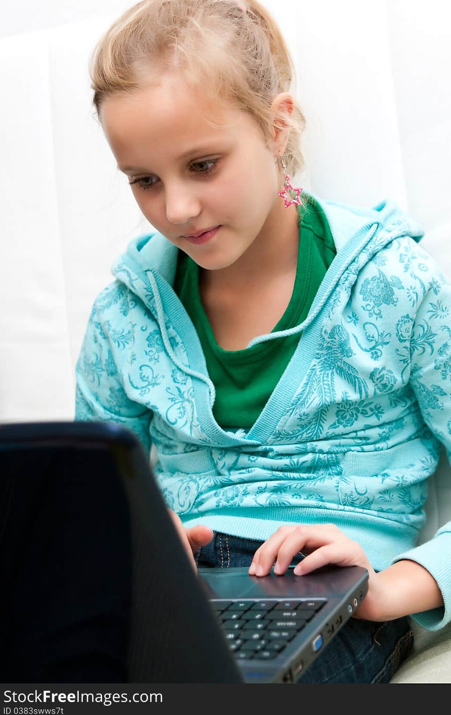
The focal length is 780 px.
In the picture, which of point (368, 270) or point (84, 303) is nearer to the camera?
point (368, 270)

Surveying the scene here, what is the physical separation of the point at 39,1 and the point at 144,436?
799mm

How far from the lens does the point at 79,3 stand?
4.29 feet

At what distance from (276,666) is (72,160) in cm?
89

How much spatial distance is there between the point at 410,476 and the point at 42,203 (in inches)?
26.5

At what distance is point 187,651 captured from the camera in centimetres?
38

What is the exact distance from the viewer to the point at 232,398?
0.90m

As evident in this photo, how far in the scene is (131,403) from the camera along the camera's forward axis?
100 cm

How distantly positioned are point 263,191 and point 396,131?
0.29 m

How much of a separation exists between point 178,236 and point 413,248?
27 centimetres

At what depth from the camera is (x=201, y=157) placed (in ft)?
2.51

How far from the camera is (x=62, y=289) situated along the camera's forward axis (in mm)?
1169

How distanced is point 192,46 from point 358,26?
0.33 m

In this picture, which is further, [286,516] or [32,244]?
[32,244]

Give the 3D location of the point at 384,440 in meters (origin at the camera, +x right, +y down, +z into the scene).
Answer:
(0.18, 0.09, 0.88)

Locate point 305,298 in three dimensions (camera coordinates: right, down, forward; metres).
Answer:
(0.09, -0.07, 0.90)

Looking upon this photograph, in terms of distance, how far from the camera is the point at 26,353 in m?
1.18

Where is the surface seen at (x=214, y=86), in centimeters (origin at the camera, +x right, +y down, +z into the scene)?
(-1, -27, 77)

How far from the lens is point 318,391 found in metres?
0.85

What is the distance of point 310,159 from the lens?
1.06 meters

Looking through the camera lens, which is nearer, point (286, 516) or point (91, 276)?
point (286, 516)
